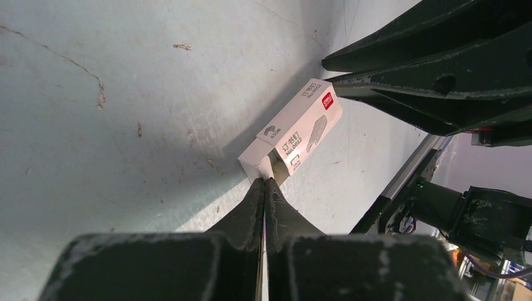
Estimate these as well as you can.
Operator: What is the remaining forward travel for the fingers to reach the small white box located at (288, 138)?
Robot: About 1.8 cm.
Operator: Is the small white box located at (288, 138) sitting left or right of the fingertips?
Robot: The answer is right.
